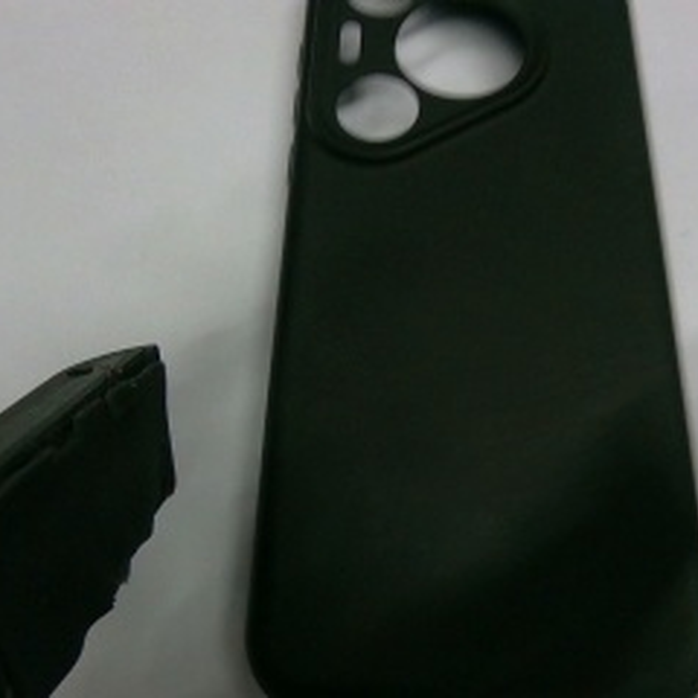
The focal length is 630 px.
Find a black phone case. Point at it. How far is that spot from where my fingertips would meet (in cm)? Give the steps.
Where the fingertips would meet: pixel (475, 391), depth ≈ 11.4 cm
Black phone case: pixel (478, 551), depth ≈ 11.1 cm
Forward = object depth - fingertip depth = 11.1 - 11.4 = -0.3 cm
Right of the fingertips ≈ 0.0 cm
Down from the fingertips ≈ 2.8 cm
Total distance = √(forward² + right² + down²) = √((-0.3)² + 0.0² + 2.8²) = 2.8 cm
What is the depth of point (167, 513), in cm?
11.9
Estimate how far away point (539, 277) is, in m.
0.128
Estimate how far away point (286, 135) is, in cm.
15.0
